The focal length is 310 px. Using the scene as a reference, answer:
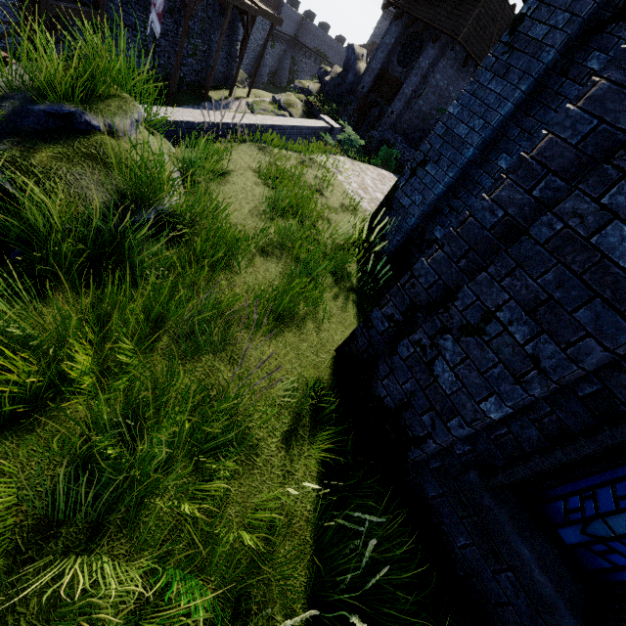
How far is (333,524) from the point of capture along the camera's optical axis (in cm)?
254

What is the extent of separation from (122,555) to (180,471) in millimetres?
564

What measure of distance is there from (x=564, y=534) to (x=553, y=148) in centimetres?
294

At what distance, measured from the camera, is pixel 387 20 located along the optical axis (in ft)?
170

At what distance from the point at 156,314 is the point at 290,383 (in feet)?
4.93

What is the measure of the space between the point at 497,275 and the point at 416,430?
5.26 ft

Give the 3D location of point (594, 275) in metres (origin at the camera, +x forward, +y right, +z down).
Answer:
(2.01, 1.81, -0.24)

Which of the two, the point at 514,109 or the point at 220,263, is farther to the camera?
the point at 514,109

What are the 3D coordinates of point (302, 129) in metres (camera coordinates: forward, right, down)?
(12.42, -0.41, -7.28)

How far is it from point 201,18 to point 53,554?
1096 inches

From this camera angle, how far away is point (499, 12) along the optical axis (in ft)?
60.4

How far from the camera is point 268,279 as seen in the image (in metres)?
4.24

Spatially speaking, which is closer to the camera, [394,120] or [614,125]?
[614,125]

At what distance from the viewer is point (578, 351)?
2.08 metres

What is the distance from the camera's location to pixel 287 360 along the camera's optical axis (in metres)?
3.71

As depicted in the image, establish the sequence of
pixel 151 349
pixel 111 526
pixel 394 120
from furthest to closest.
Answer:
pixel 394 120, pixel 151 349, pixel 111 526

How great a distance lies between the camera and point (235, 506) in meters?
2.44

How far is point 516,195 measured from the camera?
2.50 m

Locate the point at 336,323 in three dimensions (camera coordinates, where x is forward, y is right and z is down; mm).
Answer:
(4641, 355, 152)

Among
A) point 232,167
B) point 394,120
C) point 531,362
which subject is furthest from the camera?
point 394,120

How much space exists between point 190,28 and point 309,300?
24418 millimetres

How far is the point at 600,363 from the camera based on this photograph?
202 centimetres

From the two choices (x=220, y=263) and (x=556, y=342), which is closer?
(x=556, y=342)
